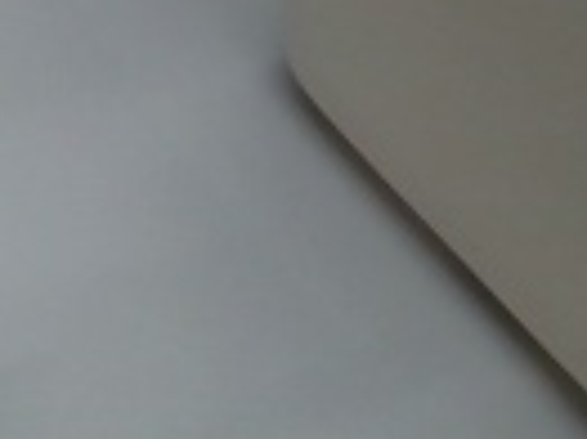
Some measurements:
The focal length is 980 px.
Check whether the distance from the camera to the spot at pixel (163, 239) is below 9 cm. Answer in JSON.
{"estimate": false}
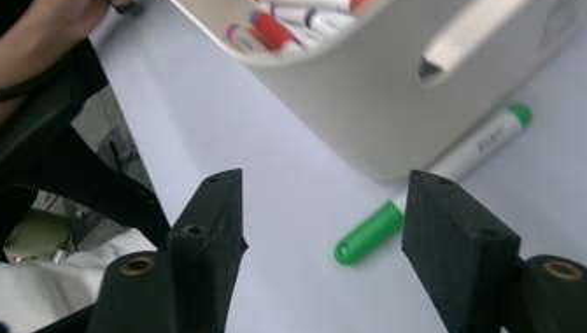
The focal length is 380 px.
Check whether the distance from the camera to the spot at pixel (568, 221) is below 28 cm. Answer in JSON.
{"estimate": true}
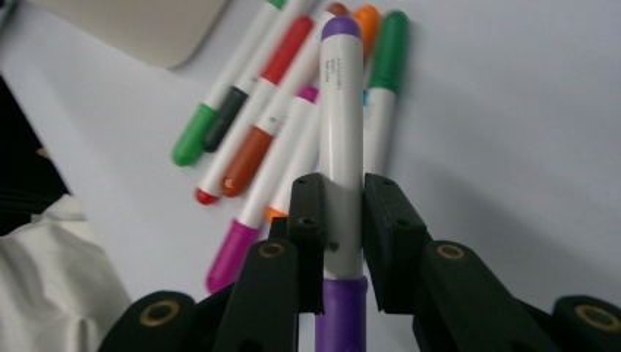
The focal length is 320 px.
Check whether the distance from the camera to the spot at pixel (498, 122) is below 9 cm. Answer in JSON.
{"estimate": false}
